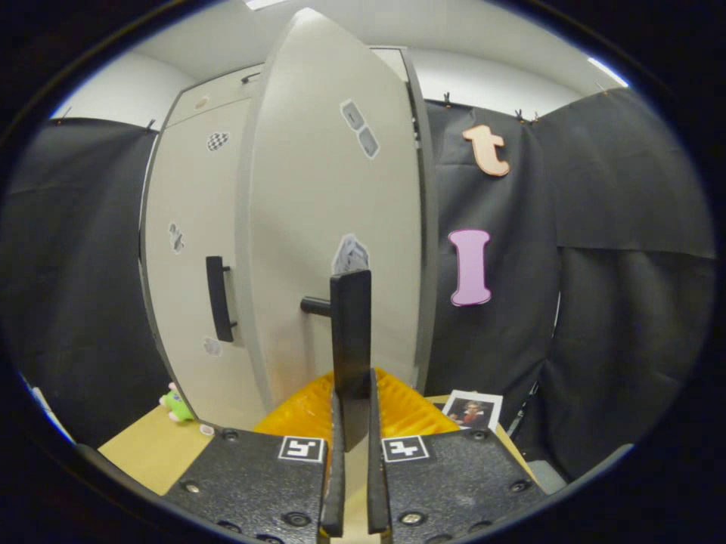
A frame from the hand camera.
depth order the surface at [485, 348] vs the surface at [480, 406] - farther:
The surface at [485, 348]
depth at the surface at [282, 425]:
0.077m
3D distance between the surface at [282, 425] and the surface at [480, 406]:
0.697m
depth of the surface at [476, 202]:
0.817m
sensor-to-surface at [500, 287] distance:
0.842m
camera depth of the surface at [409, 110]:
0.282m
